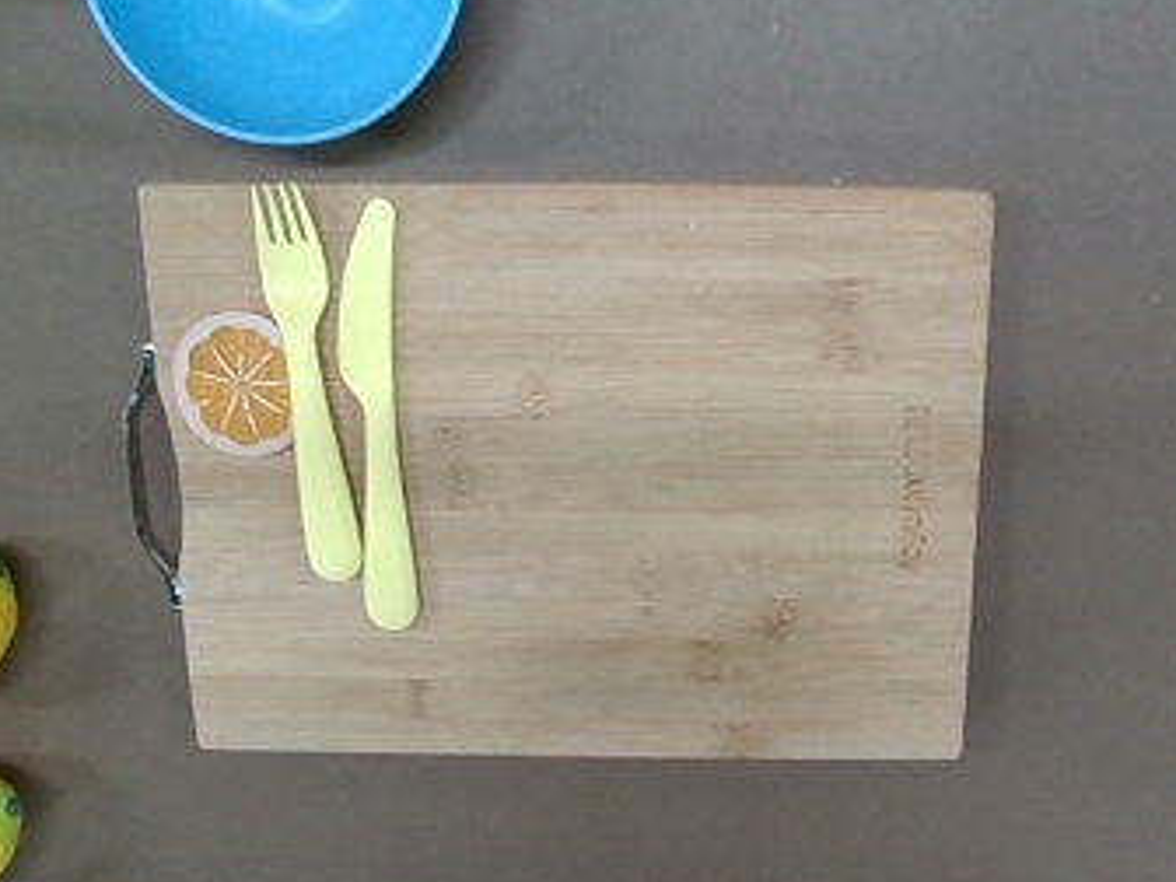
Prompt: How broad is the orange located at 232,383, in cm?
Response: Looks like 4.5 centimetres.

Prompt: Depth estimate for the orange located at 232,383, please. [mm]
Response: Somewhere near 532 millimetres.

